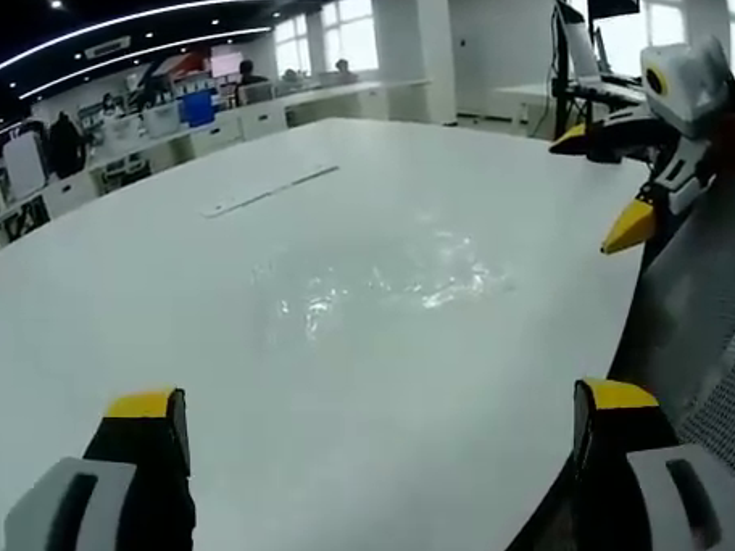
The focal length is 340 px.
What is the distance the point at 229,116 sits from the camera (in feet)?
7.05

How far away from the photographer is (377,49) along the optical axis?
423.8 cm

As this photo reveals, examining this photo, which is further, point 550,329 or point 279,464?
point 550,329

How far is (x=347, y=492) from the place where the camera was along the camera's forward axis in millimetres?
178

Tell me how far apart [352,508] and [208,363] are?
181mm

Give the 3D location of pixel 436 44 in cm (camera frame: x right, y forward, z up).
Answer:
(92.5, 381.6, 311.8)

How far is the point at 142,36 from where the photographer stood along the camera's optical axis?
3.76 meters

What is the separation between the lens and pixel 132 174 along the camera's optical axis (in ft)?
10.22

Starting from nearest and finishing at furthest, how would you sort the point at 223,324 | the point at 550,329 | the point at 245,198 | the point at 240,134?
the point at 550,329
the point at 223,324
the point at 245,198
the point at 240,134

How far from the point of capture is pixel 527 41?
3555mm

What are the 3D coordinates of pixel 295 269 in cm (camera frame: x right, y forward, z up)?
(-8.4, 39.5, 0.6)

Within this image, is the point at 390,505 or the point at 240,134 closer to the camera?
the point at 390,505

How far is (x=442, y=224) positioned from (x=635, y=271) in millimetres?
258

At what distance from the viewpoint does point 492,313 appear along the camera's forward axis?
0.962 feet

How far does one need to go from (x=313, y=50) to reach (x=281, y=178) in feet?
20.98

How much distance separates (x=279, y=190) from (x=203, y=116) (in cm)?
199.5

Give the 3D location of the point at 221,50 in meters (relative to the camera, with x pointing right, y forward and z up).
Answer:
(-2.944, 5.195, 4.286)

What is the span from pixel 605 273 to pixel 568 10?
0.89 meters

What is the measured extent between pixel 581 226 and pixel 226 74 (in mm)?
5097

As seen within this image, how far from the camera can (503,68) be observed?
402.2cm

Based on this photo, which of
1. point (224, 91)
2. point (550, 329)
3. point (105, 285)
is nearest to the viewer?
point (550, 329)

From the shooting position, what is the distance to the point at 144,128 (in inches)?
72.54

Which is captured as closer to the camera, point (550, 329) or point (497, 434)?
point (497, 434)
